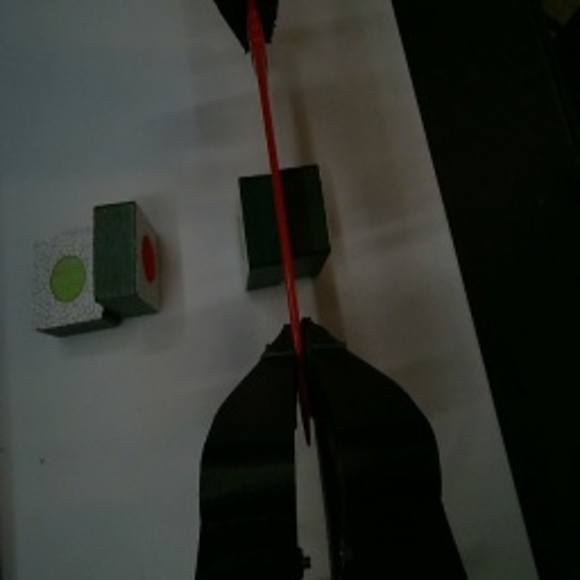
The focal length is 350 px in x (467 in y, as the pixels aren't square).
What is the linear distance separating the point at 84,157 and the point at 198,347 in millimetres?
106

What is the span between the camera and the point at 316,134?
20.6 centimetres

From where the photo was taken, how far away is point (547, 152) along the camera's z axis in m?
0.206

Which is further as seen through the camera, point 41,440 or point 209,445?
point 41,440

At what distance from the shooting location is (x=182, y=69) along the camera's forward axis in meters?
0.207

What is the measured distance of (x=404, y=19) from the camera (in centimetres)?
21.4

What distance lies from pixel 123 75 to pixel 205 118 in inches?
2.07

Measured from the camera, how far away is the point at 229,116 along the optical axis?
0.672 ft

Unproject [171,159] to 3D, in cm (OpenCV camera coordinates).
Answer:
(-6.9, -5.9, 20.1)

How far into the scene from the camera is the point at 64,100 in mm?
202

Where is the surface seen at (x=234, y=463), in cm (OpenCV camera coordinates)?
(-1.2, 2.6, 7.2)

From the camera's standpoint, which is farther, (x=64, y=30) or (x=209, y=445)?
(x=64, y=30)

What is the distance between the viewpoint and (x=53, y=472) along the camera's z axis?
18.1 cm

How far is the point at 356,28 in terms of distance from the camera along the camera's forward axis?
21.3 centimetres

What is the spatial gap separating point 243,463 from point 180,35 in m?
0.206

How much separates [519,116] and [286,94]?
0.140 metres

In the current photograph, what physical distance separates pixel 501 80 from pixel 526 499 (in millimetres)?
182

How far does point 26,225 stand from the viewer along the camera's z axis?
194 mm

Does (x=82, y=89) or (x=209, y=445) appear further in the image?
(x=82, y=89)

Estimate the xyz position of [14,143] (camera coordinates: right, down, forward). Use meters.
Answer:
(-0.158, -0.065, 0.198)

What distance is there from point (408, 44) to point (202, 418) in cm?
20.5
